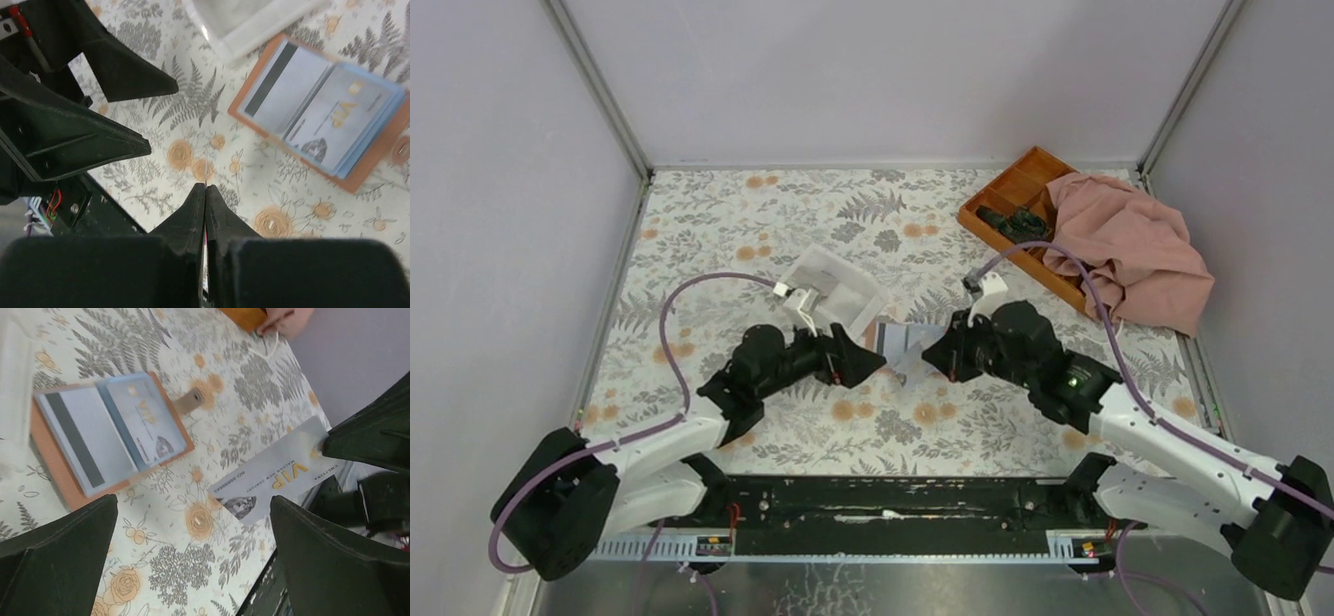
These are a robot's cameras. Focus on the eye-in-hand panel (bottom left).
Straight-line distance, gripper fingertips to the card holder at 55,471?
Roughly 5.1 in.

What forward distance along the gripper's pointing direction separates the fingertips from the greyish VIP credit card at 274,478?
Roughly 1.3 in.

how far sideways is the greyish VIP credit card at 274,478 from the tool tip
2.1 in right.

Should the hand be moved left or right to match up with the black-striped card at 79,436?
Left.

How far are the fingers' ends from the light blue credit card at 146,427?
Roughly 6.0 in.

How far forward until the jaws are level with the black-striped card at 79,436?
Roughly 3.4 in.

